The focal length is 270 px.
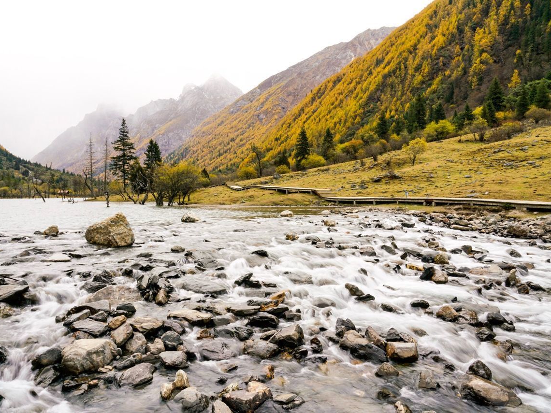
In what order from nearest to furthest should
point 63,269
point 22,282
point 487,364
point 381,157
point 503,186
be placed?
point 487,364 → point 22,282 → point 63,269 → point 503,186 → point 381,157

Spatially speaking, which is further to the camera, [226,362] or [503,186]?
[503,186]

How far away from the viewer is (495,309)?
756 centimetres

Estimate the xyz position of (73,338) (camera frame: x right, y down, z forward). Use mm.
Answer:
(-4153, 2715, 5467)

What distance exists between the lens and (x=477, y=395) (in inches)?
175

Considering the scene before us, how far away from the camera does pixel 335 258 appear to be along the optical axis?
1238 centimetres

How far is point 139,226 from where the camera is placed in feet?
71.3

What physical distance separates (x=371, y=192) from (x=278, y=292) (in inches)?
1548

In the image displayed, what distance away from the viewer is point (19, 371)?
15.4 feet

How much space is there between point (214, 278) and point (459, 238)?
51.7ft

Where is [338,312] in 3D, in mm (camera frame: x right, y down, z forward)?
(1708, 2927, 7578)

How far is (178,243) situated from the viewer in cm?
1511

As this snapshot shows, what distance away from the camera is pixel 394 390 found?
4605mm

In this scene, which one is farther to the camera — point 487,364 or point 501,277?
point 501,277

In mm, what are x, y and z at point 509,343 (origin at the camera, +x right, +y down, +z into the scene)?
(5006, 2934, 6042)

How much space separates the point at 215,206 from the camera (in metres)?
49.0

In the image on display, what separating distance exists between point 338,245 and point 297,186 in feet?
145

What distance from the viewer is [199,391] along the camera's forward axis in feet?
14.4

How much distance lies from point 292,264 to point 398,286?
4016mm

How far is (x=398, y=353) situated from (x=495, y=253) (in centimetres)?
1167

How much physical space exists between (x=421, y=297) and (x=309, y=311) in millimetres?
3805

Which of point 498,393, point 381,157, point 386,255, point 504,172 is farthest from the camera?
point 381,157

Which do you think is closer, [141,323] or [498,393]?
[498,393]
